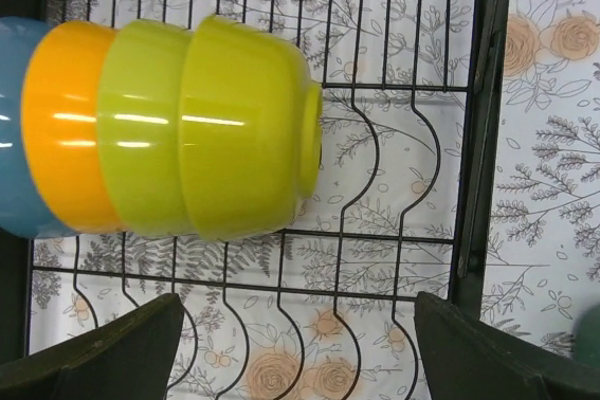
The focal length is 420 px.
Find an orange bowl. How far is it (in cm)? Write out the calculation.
Pixel: (66, 64)
Edge pixels: (66, 22), (73, 228)
Span in pixels = √((73 - 66)² + (228 - 22)²) = 206 px
True span ≈ 9.6 cm
Depth = focal length · true span / span in pixels = 420 · 9.6 / 206 = 19.6 cm
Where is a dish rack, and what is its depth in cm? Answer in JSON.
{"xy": [315, 296], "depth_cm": 27.9}
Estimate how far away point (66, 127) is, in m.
0.18
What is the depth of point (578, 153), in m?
0.25
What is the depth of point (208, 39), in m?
0.17
